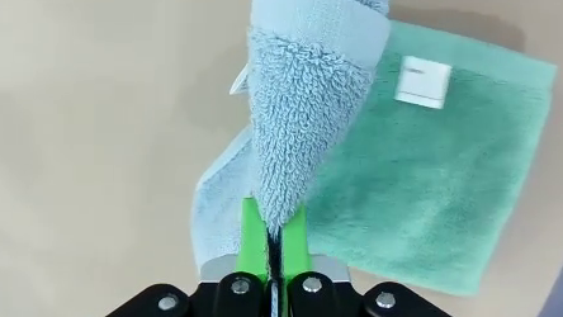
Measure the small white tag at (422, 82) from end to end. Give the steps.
Real span ≈ 3.0 cm
Edge pixels: (417, 105), (427, 61)
Span in pixels = √((427 − 417)² + (105 − 61)²) = 45 px
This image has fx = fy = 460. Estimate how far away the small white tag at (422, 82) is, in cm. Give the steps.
Distance from the camera = focal length × real span / span in pixels = 460 × 3.0 / 45 = 30.7 cm
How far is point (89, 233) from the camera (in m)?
0.43
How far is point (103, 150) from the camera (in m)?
0.41
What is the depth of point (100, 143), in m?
0.41
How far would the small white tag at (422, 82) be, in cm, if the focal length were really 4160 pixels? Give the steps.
Distance from the camera = focal length × real span / span in pixels = 4160 × 3.0 / 45 = 277.3 cm
